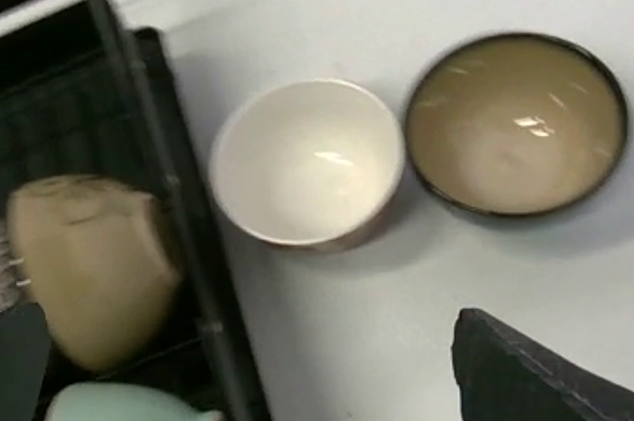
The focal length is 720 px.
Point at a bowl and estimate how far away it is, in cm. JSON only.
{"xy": [516, 120], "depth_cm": 44.8}
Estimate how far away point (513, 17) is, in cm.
51.2
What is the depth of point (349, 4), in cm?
55.0
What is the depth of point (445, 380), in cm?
42.1
